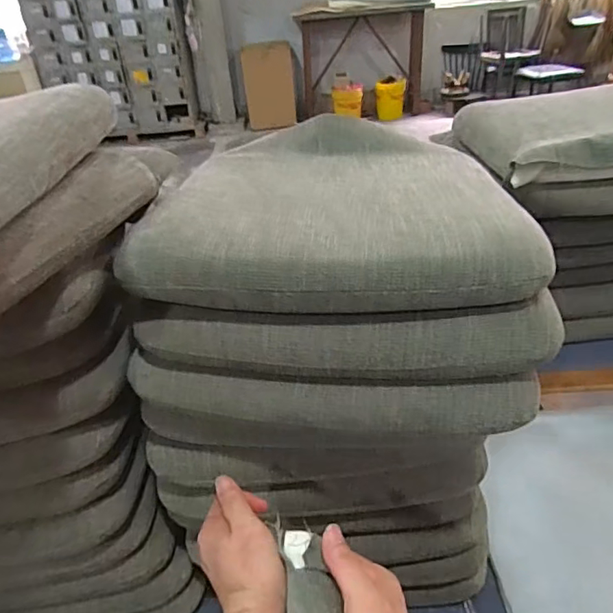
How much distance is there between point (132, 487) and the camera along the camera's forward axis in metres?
0.67

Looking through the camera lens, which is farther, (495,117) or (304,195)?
(495,117)

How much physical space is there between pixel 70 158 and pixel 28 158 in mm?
64

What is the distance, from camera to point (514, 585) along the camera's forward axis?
808 millimetres

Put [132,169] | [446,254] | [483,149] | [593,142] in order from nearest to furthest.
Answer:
[446,254] → [132,169] → [593,142] → [483,149]

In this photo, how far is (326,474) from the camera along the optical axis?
0.64 meters

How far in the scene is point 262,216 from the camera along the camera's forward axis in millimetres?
550

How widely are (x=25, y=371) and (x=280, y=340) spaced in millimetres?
267

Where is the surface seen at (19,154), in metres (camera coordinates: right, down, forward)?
(-0.240, -0.127, 0.432)

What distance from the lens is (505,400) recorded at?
0.49 metres

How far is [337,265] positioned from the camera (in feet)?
1.54

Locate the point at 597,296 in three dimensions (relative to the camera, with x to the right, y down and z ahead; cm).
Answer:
(57.9, -2.0, 105.4)

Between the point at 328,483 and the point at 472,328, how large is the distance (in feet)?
0.97

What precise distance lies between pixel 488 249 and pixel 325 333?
166mm

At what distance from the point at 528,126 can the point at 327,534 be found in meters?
0.84

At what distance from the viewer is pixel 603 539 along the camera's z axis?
85.3 cm

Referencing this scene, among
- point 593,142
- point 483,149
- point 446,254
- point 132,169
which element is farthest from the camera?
point 483,149

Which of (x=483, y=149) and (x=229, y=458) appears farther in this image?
(x=483, y=149)

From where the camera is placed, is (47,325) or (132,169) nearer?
(47,325)

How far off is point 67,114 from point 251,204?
20.6cm

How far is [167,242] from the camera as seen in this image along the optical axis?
1.669 feet

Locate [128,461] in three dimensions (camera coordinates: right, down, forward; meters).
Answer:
(-0.235, 0.205, 0.679)

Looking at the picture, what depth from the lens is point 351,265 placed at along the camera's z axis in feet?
1.53
